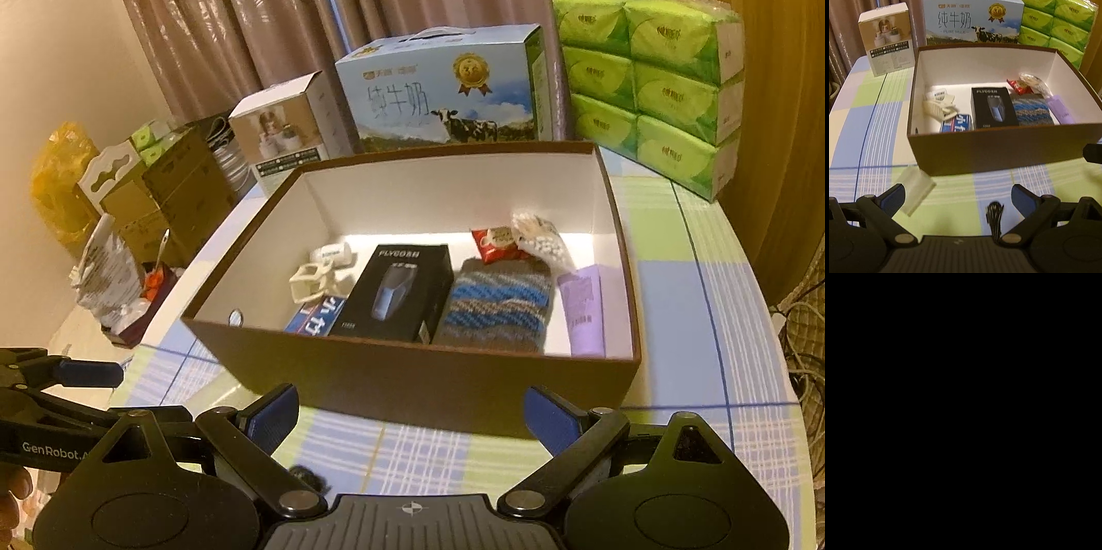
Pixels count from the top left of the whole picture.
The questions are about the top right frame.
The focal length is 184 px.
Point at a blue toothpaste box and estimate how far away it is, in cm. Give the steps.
Pixel: (956, 125)
Endpoints: (942, 123), (971, 122)
Size in the image = sqrt((971 - 942)^2 + (123 - 122)^2) = 29 px
Physical size ≈ 5.5 cm
Depth = focal length * physical size / size in the image = 184 * 5.5 / 29 = 34.9 cm
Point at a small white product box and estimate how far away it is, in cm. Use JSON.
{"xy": [887, 40], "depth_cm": 40.2}
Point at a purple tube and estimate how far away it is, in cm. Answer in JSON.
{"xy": [1062, 109], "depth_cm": 37.3}
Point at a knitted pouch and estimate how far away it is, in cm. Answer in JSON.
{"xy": [1032, 111], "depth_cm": 37.1}
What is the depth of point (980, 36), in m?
0.459
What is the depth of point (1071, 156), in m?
0.314
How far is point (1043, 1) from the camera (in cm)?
40.9
